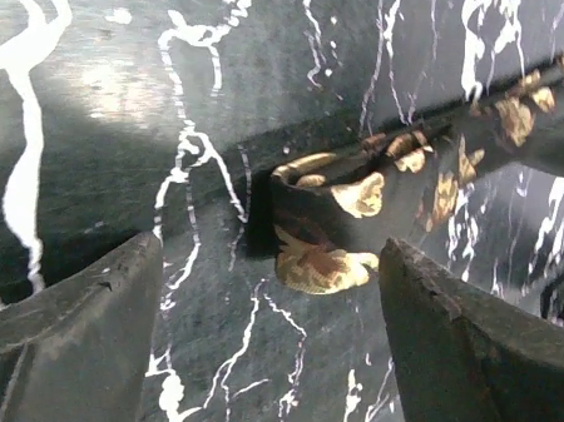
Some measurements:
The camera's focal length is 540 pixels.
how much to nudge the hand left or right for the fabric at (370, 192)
For the fabric: 30 millimetres to the right.

